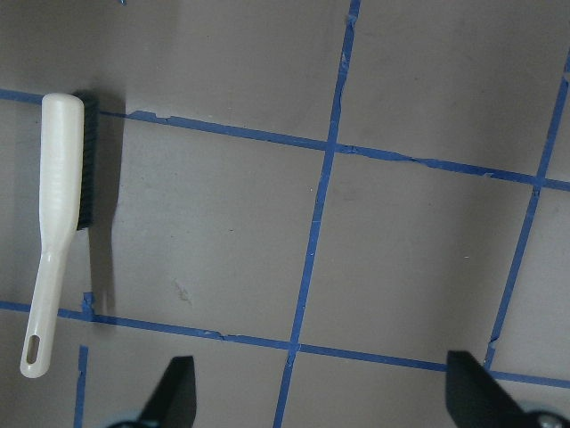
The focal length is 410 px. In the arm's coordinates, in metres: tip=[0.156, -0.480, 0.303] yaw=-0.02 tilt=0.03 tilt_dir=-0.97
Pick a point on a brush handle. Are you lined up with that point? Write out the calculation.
Brush handle: pixel (62, 109)
Spot straight below the gripper: (294, 229)
Error right in the image: about -0.220 m
Error up in the image: about 0.130 m
Image right, in the arm's axes = (cos(yaw), sin(yaw)) = (cos(-0.02), sin(-0.02)) = (1.000, -0.020)
Image up, in the arm's axes = (-sin(yaw), cos(yaw)) = (0.020, 1.000)
Move = error right * image right + error up * image up = -0.220 * (1.000, -0.020) + 0.130 * (0.020, 1.000) = (-0.217, 0.134) m
New position = tip + move = (0.156, -0.480) + (-0.217, 0.134) = (-0.061, -0.346) m
Length of the move = sqrt((-0.217)^2 + 0.134^2) = 0.255 m
Lined up (within 0.02 m)? 0.255 >= 0.02, so no
